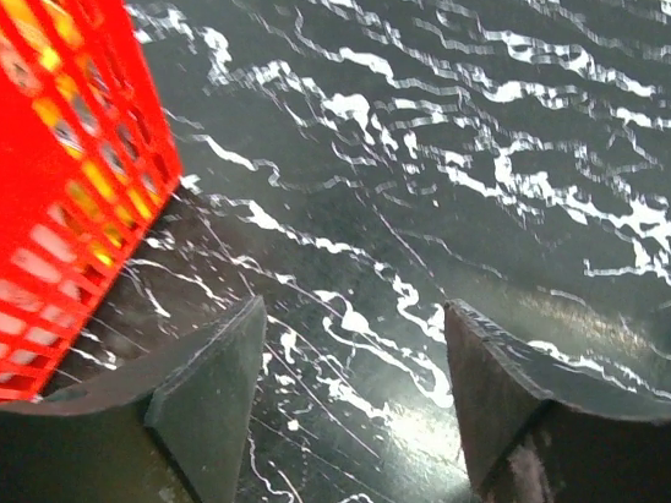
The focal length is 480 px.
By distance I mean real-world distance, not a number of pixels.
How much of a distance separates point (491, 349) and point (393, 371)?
23.4 centimetres

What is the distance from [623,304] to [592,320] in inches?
1.11

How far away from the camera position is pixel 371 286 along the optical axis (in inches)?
13.74

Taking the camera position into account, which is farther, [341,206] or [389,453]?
[341,206]

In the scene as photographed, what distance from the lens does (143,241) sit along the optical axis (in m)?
0.37

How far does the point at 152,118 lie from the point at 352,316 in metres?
0.19

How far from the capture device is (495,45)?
16.96 inches

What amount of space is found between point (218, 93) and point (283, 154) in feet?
0.29

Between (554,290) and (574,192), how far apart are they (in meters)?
0.09

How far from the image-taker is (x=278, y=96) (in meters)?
0.42

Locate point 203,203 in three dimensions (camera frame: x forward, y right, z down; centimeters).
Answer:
(38.2, -10.4, -3.8)

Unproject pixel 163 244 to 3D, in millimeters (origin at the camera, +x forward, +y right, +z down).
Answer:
(370, -131, -6)

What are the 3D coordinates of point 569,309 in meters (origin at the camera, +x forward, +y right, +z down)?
(0.335, 0.169, 0.042)

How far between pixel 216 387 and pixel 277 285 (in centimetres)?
25.1

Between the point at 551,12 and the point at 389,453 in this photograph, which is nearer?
the point at 389,453

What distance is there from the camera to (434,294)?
0.34m

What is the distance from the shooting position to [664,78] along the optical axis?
1.341 feet

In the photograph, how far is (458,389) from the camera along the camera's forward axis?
12.8 cm

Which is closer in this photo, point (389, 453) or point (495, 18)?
point (389, 453)

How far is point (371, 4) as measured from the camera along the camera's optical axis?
17.97 inches

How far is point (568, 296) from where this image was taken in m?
0.34

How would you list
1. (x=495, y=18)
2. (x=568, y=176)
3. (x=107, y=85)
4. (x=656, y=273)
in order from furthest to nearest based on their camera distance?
1. (x=495, y=18)
2. (x=568, y=176)
3. (x=656, y=273)
4. (x=107, y=85)

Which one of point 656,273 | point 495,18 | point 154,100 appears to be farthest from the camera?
point 495,18
